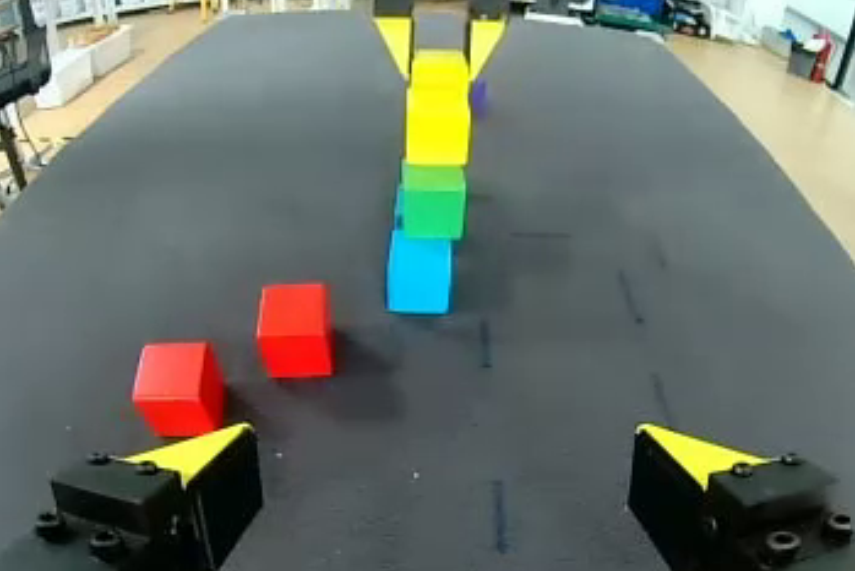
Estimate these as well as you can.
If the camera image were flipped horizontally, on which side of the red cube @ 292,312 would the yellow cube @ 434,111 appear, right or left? Left.
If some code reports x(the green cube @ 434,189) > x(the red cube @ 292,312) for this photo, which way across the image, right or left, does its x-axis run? Right.
